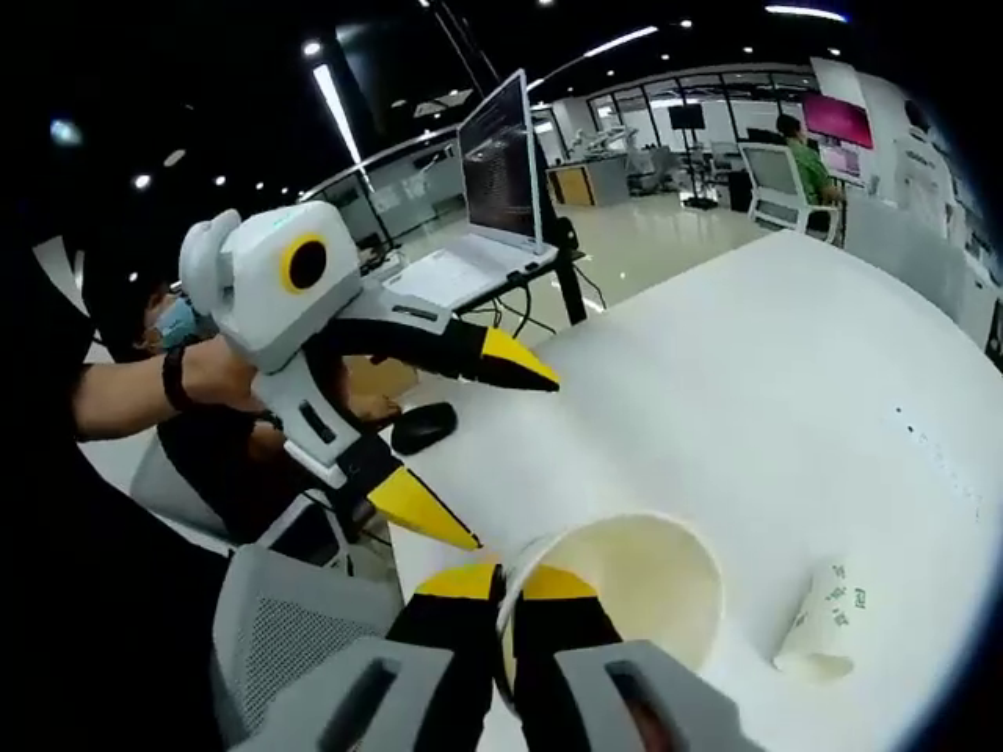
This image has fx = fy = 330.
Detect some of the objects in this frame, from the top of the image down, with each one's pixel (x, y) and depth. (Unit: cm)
- black monitor: [497, 148]; 35.0 cm
- laptop: [502, 238]; 45.7 cm
- black computer mouse: [419, 428]; 42.8 cm

